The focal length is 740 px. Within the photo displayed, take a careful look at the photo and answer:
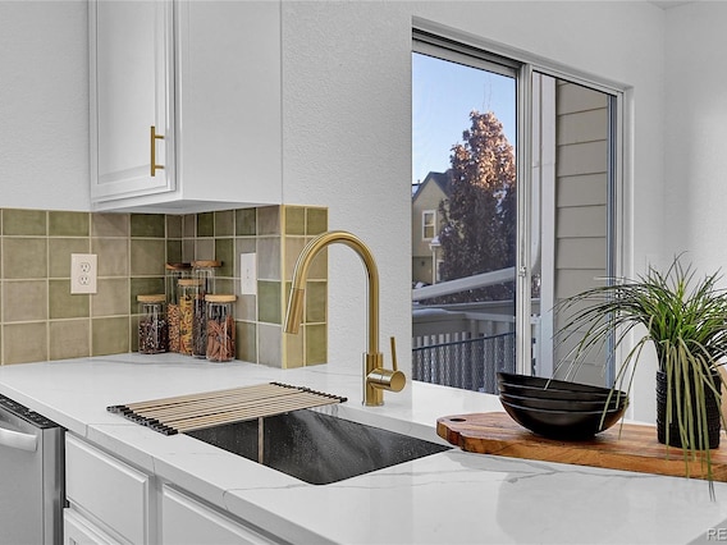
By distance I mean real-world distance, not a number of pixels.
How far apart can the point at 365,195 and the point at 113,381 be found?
39.2 inches

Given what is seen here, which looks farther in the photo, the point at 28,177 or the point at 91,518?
the point at 28,177

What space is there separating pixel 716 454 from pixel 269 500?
70cm

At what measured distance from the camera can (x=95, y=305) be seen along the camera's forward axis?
93.1 inches

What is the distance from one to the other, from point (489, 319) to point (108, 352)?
1.50 m

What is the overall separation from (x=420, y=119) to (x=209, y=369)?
125cm

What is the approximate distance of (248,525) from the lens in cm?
106

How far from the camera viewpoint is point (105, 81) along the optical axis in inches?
87.6

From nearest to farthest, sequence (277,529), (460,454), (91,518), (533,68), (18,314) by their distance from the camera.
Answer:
1. (277,529)
2. (460,454)
3. (91,518)
4. (18,314)
5. (533,68)

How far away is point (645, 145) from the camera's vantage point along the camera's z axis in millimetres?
3668

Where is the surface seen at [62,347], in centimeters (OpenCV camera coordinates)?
(-93, 23, 230)

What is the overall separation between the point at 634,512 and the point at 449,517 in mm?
243

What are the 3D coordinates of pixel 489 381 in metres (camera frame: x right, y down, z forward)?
(0.52, 0.45, 3.06)

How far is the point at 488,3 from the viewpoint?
283cm

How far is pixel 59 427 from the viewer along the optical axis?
1605 mm

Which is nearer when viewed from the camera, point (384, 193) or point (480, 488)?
point (480, 488)

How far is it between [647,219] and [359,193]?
1901 millimetres

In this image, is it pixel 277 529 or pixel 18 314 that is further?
pixel 18 314

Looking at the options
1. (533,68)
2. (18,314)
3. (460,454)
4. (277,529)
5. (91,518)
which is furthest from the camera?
(533,68)

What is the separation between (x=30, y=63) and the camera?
86.9 inches

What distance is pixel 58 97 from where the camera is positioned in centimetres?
227

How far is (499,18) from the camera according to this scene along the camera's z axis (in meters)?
2.88

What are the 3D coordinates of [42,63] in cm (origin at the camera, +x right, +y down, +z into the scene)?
(-96, -63, 223)
